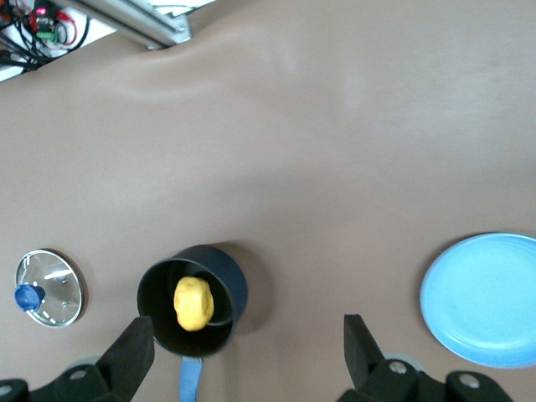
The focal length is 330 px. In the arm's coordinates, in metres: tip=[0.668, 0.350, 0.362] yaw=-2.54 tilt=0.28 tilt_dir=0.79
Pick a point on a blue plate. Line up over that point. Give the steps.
Blue plate: at (479, 286)
Where the gripper would land: (324, 202)
Error right in the picture ≈ 0.226 m
Error up in the picture ≈ -0.116 m
Picture right, in the arm's axes = (cos(yaw), sin(yaw)) = (cos(-2.54), sin(-2.54)) = (-0.824, -0.566)
Picture up, in the arm's axes = (-sin(yaw), cos(yaw)) = (0.566, -0.824)
Move = error right × picture right + error up × picture up = 0.226 × (-0.824, -0.566) + (-0.116) × (0.566, -0.824) = (-0.252, -0.032) m
New position = tip + move = (0.668, 0.350) + (-0.252, -0.032) = (0.416, 0.318) m
Length of the move = √((-0.252)² + (-0.032)²) = 0.254 m
Lined up before moving (within 0.02 m)? 0.254 ≥ 0.02, so no
